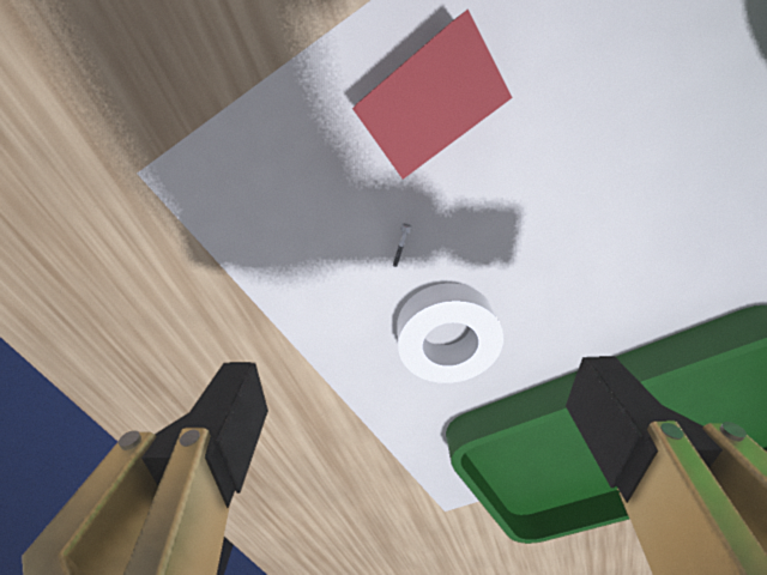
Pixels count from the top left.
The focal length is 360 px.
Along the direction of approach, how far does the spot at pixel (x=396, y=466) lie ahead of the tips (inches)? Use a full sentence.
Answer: The along-axis distance from the fingertips to the spot at pixel (x=396, y=466) works out to 3.6 inches.
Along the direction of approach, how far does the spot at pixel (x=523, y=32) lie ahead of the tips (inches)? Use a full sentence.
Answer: The along-axis distance from the fingertips to the spot at pixel (x=523, y=32) works out to 3.5 inches.
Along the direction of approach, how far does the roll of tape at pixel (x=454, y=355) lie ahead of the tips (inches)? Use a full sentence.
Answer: The along-axis distance from the fingertips to the roll of tape works out to 3.1 inches.
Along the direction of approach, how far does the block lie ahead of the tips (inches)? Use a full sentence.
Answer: The along-axis distance from the fingertips to the block works out to 2.4 inches.
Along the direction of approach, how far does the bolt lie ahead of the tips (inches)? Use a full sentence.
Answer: The along-axis distance from the fingertips to the bolt works out to 3.4 inches.
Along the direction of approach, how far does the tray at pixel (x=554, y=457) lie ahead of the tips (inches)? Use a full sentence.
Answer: The along-axis distance from the fingertips to the tray works out to 3.4 inches.
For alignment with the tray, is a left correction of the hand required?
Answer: no
